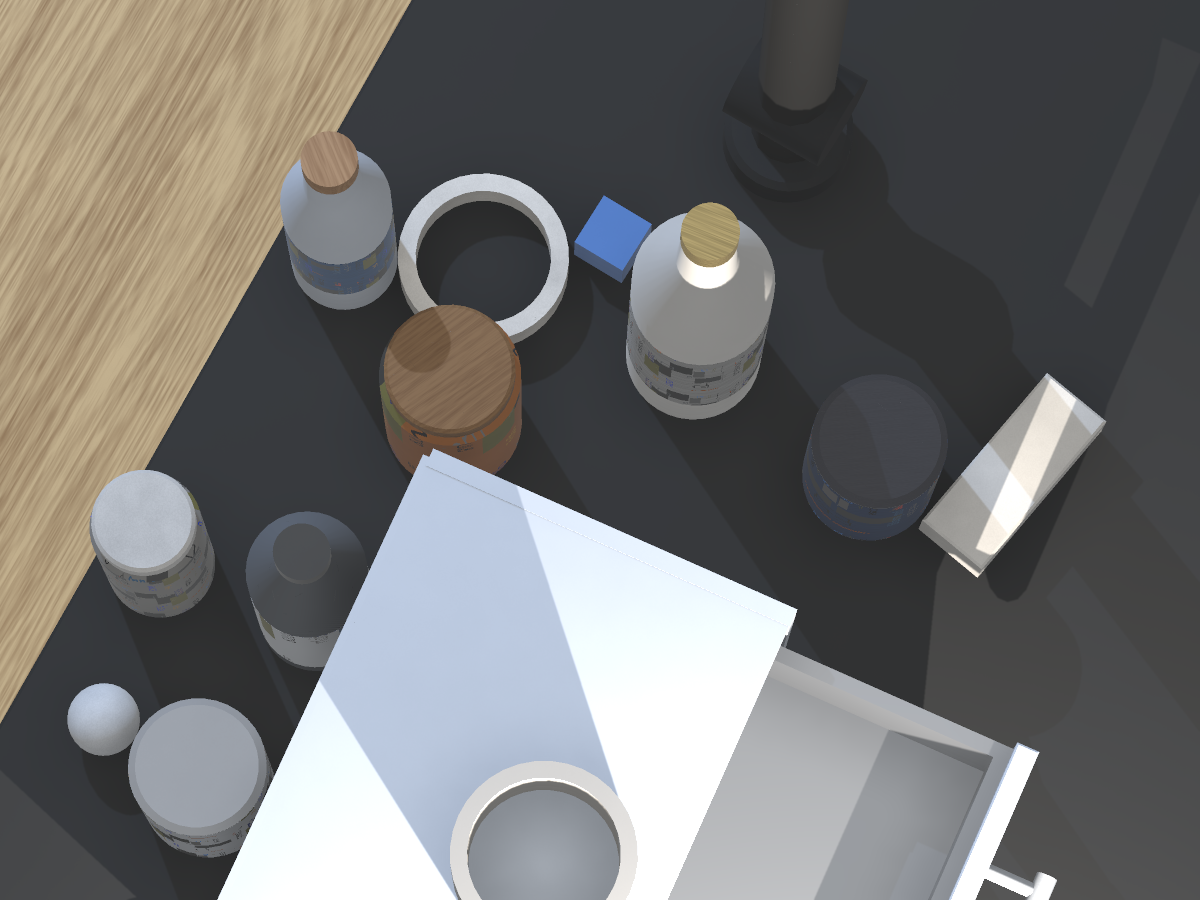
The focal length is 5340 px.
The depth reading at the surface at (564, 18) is 304 cm.
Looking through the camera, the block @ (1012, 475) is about 296 cm away.
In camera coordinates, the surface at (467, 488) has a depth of 272 cm.
